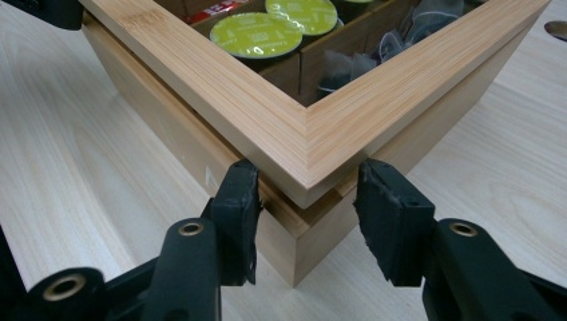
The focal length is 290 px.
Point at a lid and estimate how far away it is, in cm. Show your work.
Position in the image: (254, 36)
Edge pixels: (210, 36), (301, 36)
Size in the image = 301 − 210 = 91 px
Physical size ≈ 5.2 cm
Distance = focal length × physical size ÷ size in the image = 290 × 5.2 ÷ 91 = 16.6 cm
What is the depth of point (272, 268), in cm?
16.8
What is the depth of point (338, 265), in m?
0.170
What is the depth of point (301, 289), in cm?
16.2
